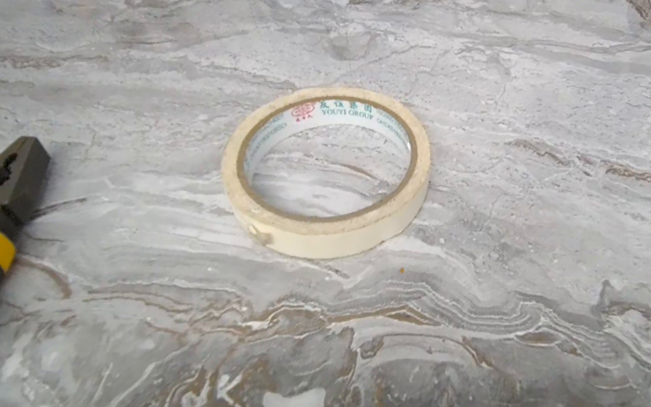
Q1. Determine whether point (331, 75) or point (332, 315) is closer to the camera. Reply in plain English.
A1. Point (332, 315), by the look of it.

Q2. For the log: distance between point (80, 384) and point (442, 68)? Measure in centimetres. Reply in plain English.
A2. 24.1 cm

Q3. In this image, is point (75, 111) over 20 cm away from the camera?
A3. yes

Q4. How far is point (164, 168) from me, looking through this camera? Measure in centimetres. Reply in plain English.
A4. Looks like 25.2 cm.

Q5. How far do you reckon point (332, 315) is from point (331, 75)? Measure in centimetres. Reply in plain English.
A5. I get 15.8 cm.

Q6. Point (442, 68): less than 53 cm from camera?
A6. yes

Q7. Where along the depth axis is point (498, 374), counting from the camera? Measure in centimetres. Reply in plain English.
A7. Depth: 15.9 cm.

